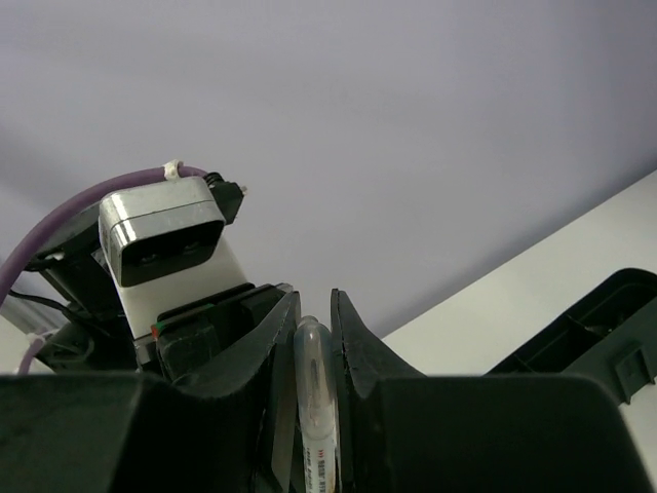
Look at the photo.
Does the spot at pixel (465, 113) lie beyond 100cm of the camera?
nope
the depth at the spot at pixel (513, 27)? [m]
0.548m
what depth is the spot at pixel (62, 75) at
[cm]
48.8cm
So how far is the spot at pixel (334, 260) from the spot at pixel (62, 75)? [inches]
17.3in
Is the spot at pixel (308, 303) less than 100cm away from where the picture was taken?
yep
